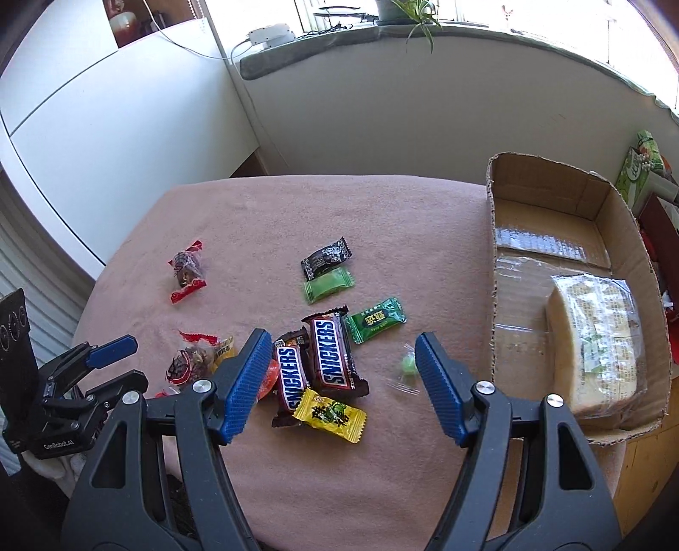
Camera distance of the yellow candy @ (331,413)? roughly 6.0 in
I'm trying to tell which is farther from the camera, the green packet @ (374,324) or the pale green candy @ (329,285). the pale green candy
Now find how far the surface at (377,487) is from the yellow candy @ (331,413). roughly 2.6 in
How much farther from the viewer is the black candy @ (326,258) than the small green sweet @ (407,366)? roughly 3.1 in
